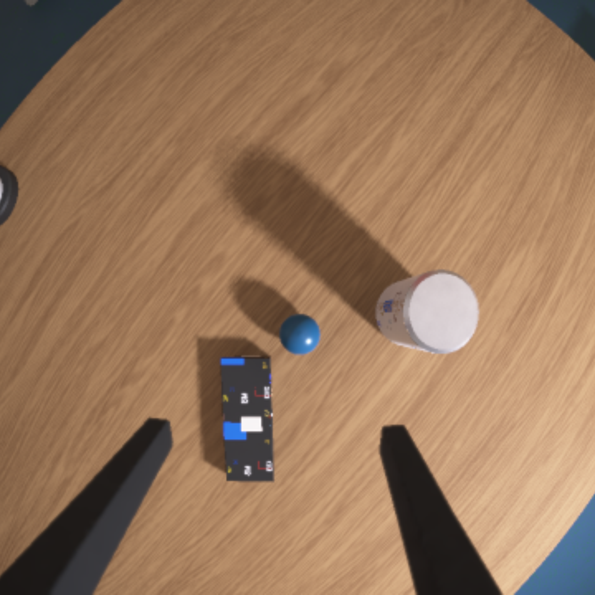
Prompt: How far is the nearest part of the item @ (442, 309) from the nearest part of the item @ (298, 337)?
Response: 2.6 inches

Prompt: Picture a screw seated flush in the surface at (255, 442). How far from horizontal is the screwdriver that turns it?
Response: 90 deg

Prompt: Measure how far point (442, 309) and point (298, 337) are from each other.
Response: 5.6 inches

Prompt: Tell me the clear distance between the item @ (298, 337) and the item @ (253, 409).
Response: 0.7 inches

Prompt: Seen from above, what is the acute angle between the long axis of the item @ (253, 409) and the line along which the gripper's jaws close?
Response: 89 deg

